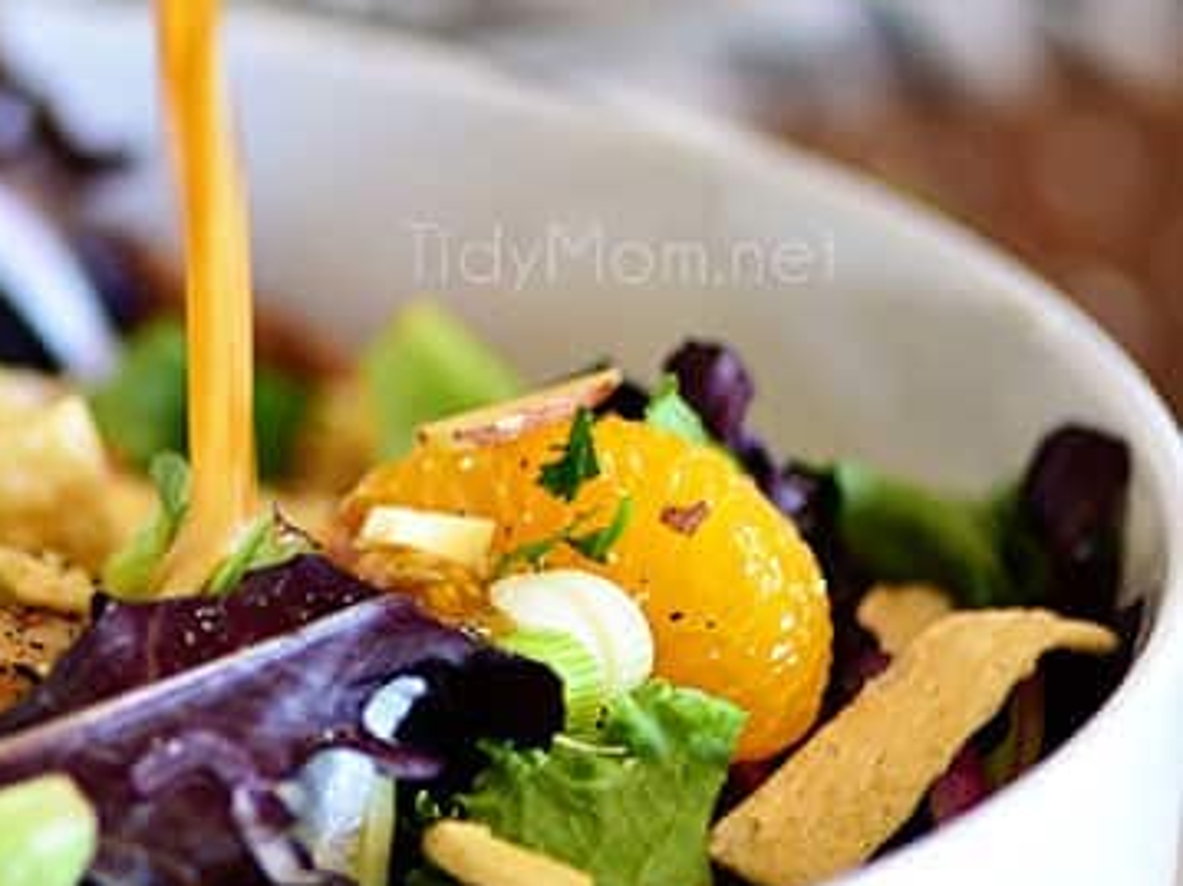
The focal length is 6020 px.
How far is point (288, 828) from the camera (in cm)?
48.3
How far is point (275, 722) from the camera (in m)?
0.484
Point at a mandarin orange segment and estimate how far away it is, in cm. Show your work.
Pixel: (660, 558)
Edges: (420, 439), (832, 653)
Span in the image = √((832 - 420)² + (653 - 439)²) = 464 px
Actual span ≈ 4.1 cm
Depth = focal length × actual span / span in the image = 6020 × 4.1 / 464 = 53.2 cm
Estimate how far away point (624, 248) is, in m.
0.672
